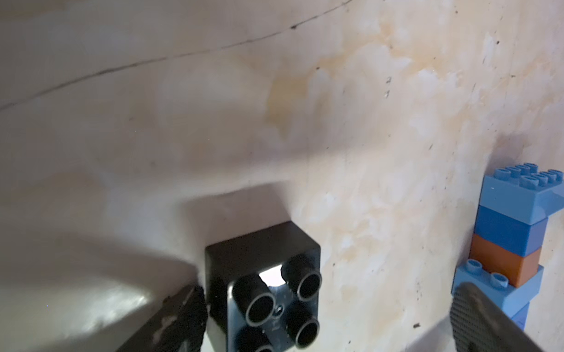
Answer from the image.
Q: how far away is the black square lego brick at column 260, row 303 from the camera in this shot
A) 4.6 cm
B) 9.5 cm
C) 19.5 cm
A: B
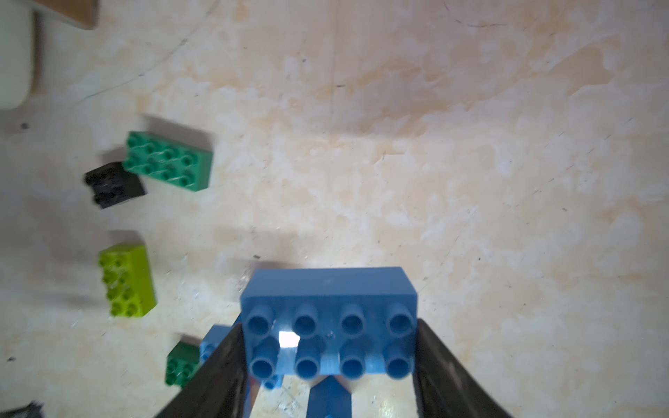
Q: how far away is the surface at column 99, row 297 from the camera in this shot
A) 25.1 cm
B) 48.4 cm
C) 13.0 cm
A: A
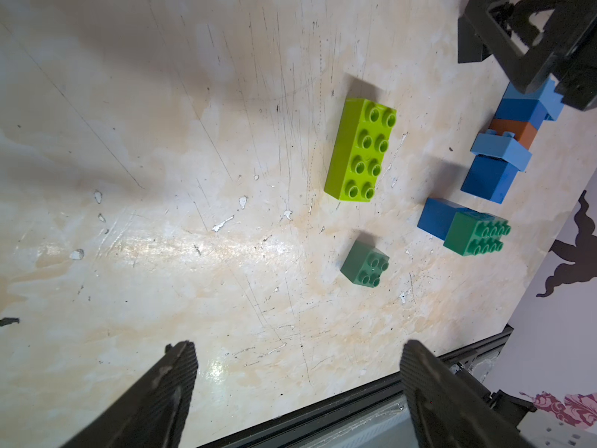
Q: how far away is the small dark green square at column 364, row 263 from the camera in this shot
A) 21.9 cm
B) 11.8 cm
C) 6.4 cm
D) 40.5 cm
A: A
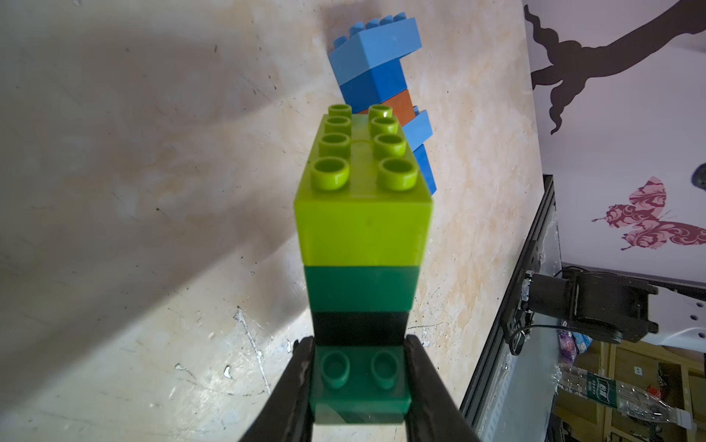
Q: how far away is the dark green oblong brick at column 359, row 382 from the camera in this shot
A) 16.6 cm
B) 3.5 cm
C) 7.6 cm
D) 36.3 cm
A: C
